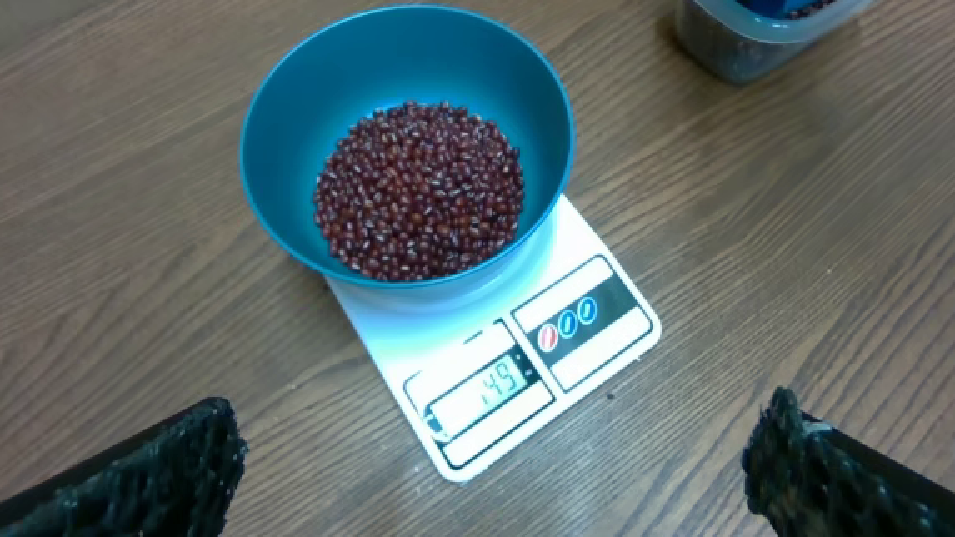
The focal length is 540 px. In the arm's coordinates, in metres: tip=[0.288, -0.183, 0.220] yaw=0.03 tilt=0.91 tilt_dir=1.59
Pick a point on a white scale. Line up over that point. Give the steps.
White scale: at (494, 352)
Spot straight below the gripper: (497, 478)
Error right in the picture ~ -0.003 m
Error up in the picture ~ 0.065 m
Picture right, in the arm's axes = (cos(yaw), sin(yaw)) = (cos(0.03), sin(0.03)) = (1.000, 0.030)
Picture up, in the arm's axes = (-sin(yaw), cos(yaw)) = (-0.030, 1.000)
Move = error right * picture right + error up * picture up = -0.003 * (1.000, 0.030) + 0.065 * (-0.030, 1.000) = (-0.005, 0.065) m
New position = tip + move = (0.288, -0.183) + (-0.005, 0.065) = (0.283, -0.118) m
Distance to move = sqrt((-0.005)**2 + 0.065**2) = 0.065 m
Lined up already (within 0.02 m)? 0.065 >= 0.02, so no
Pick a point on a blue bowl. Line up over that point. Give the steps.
Blue bowl: at (430, 54)
Spot straight below the gripper: (497, 478)
Error right in the picture ~ -0.044 m
Error up in the picture ~ 0.230 m
Picture right, in the arm's axes = (cos(yaw), sin(yaw)) = (cos(0.03), sin(0.03)) = (1.000, 0.030)
Picture up, in the arm's axes = (-sin(yaw), cos(yaw)) = (-0.030, 1.000)
Move = error right * picture right + error up * picture up = -0.044 * (1.000, 0.030) + 0.230 * (-0.030, 1.000) = (-0.051, 0.229) m
New position = tip + move = (0.288, -0.183) + (-0.051, 0.229) = (0.237, 0.046) m
Distance to move = sqrt((-0.051)**2 + 0.229**2) = 0.235 m
Lined up already (within 0.02 m)? 0.235 >= 0.02, so no
